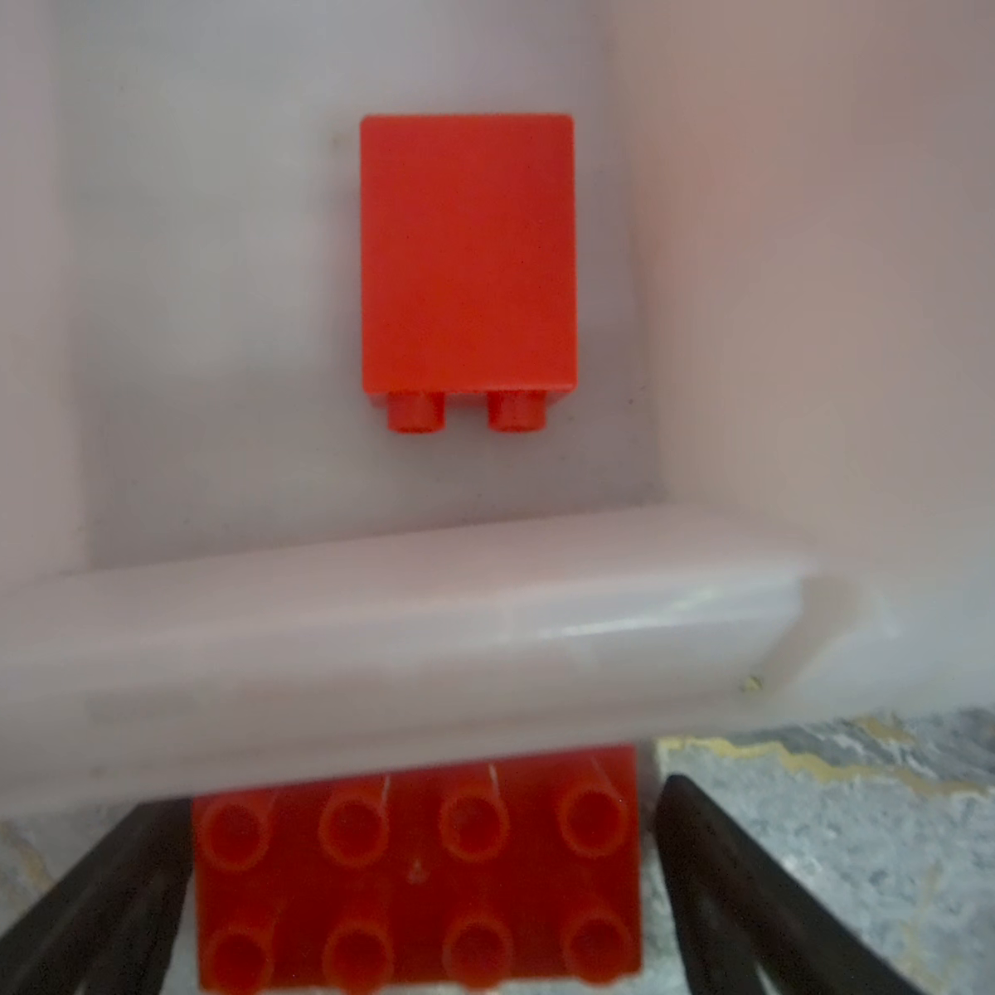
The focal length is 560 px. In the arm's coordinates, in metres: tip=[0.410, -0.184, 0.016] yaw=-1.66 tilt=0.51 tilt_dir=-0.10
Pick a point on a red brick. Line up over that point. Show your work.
Red brick: pixel (417, 880)
Going straight down, the gripper lands at: (421, 811)
Offset right in the picture ≈ -0.001 m
Offset up in the picture ≈ -0.001 m
Picture right, in the arm's axes = (cos(yaw), sin(yaw)) = (cos(-1.66), sin(-1.66)) = (-0.089, -0.996)
Picture up, in the arm's axes = (-sin(yaw), cos(yaw)) = (0.996, -0.089)
Move = offset right · picture right + offset up · picture up = -0.001 · (-0.089, -0.996) + (-0.001) · (0.996, -0.089) = (-0.001, 0.001) m
New position = tip + move = (0.410, -0.184) + (-0.001, 0.001) = (0.409, -0.183) m
Distance to move = √((-0.001)² + 0.001²) = 0.001 m
Lined up before moving (within 0.02 m)? 0.001 < 0.02, so yes
